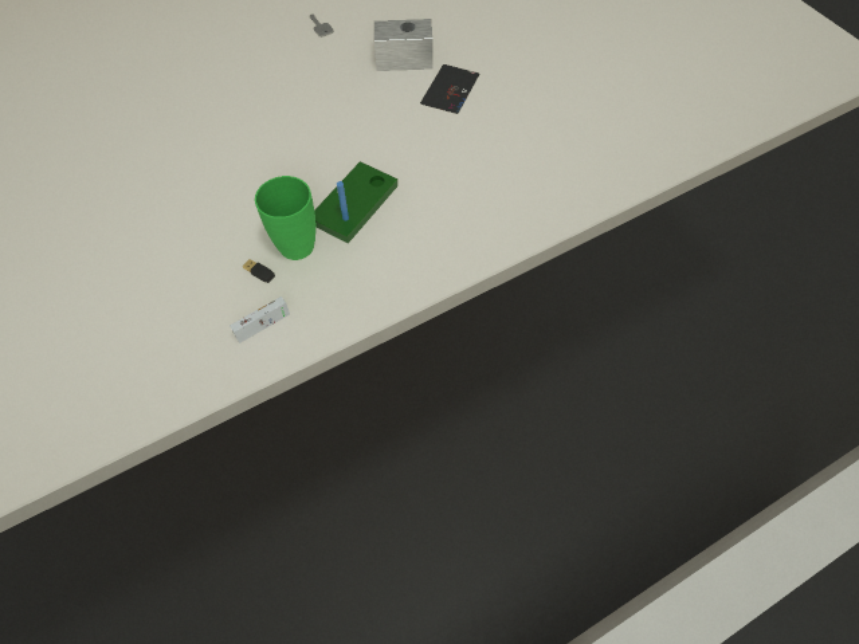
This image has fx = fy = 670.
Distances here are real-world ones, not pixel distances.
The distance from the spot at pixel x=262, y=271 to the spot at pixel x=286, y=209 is 2.9 in.
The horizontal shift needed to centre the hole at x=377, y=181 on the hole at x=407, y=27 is 9.7 in.
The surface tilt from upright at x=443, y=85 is 90 degrees.
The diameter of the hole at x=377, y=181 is 0.7 in.
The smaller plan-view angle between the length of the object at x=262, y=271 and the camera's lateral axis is 33 degrees.
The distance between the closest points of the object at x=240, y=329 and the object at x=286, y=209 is 2.3 in.
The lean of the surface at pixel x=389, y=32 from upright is 89 degrees.
